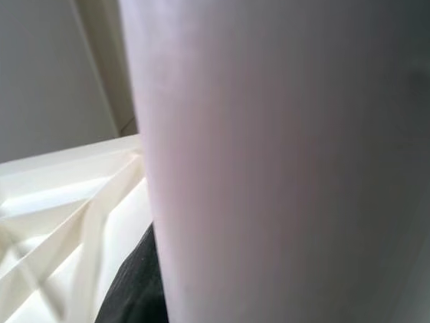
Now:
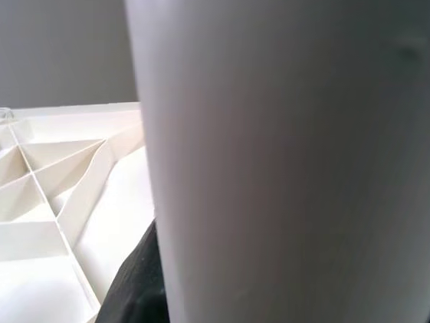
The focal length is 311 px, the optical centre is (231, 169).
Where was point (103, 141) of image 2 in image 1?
[90, 200]
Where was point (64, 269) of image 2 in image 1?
out of view
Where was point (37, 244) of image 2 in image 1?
out of view
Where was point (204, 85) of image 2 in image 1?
out of view
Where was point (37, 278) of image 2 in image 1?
out of view
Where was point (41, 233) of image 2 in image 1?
out of view
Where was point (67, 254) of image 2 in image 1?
out of view
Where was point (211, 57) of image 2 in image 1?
out of view
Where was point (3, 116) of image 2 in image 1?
out of view
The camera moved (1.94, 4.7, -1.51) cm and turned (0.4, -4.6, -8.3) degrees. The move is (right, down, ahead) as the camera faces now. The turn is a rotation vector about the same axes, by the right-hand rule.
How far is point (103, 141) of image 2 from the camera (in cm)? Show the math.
In image 1: (90, 200)
Lens distortion: small
With the camera's turn undone = (90, 200) rotated by (-0.4, 4.6, 8.3) degrees = (116, 183)
Disparity in y = 183 - 141 = 42 px
Pixels from centre = 183 - 169 = 14 px
Depth = (focal length · move down - pixels from centre · move ahead) / disparity = (311 · 4.7 - 14 · (-1.51)) / 42 = (1461.7 - (-21.14)) / 42 = 1482.84 / 42 = 35.3 cm
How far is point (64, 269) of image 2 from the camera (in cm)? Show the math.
In image 1: out of view, so can't triangulate
Depth by eye ≈ 19.0 cm
